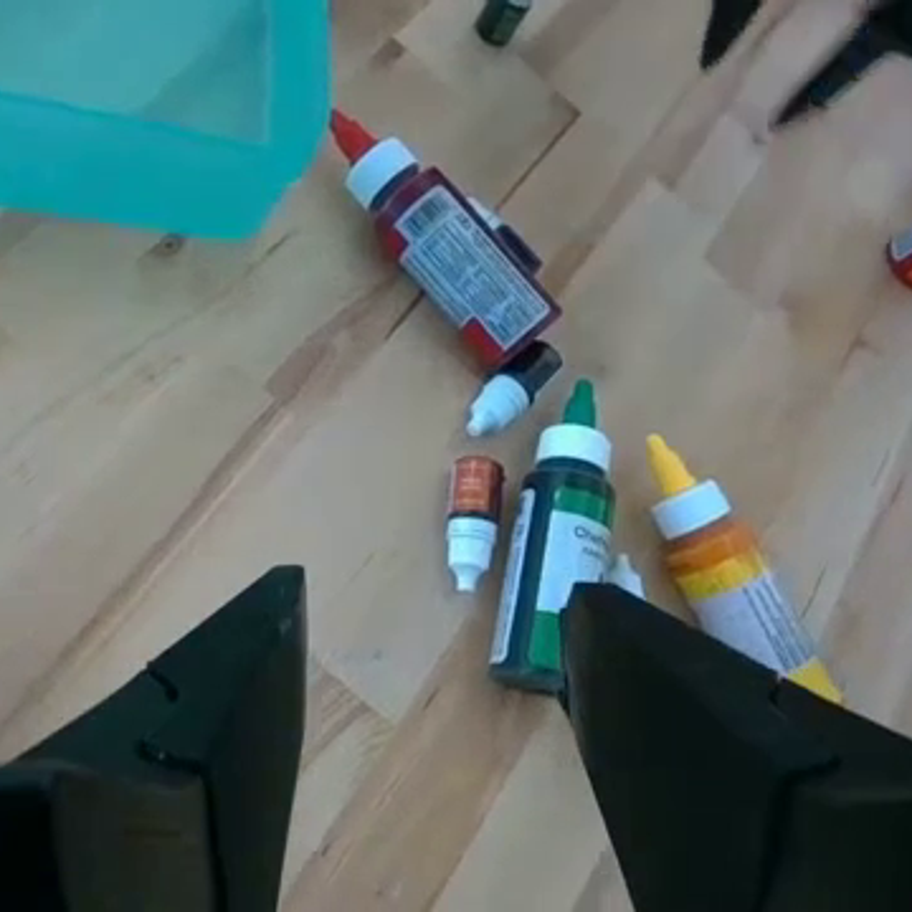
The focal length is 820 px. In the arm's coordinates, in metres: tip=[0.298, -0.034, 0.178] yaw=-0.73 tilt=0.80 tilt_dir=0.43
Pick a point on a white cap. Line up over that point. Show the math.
White cap: pixel (388, 160)
Where the gripper would land: (199, 708)
Gap right in the picture ~ 0.051 m
Gap up in the picture ~ 0.198 m
Picture right, in the arm's axes = (cos(yaw), sin(yaw)) = (cos(-0.73), sin(-0.73)) = (0.745, -0.667)
Picture up, in the arm's axes = (-sin(yaw), cos(yaw)) = (0.667, 0.745)
Move = gap right * picture right + gap up * picture up = 0.051 * (0.745, -0.667) + 0.198 * (0.667, 0.745) = (0.170, 0.113) m
Target = tip + move = (0.298, -0.034) + (0.170, 0.113) = (0.468, 0.079) m
Length of the move = sqrt(0.170**2 + 0.113**2) = 0.204 m
Lined up before moving (within 0.02 m)? 0.204 >= 0.02, so no
